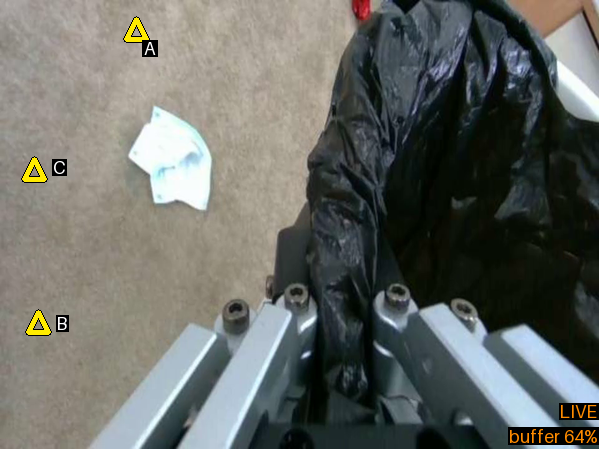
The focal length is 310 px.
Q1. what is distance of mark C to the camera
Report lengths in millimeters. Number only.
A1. 372

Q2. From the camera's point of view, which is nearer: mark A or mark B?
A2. mark B

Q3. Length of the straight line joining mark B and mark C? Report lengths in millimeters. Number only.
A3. 142

